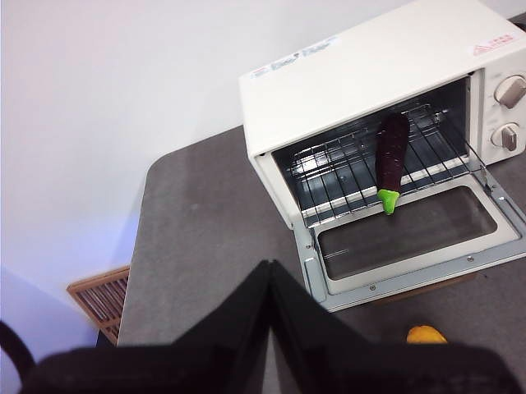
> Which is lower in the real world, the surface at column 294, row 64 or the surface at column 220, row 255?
It's the surface at column 220, row 255.
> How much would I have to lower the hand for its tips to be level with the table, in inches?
The drop is 15.6in.
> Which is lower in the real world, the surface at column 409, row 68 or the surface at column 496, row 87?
The surface at column 496, row 87 is lower.
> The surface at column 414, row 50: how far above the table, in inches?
Its height is 8.3in.
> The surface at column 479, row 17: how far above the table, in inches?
It's 8.4in up.
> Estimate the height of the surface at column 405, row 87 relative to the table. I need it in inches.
Its height is 8.3in.
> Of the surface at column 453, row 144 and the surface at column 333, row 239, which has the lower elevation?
It's the surface at column 333, row 239.
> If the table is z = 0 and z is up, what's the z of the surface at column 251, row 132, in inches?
Its height is 8.2in.
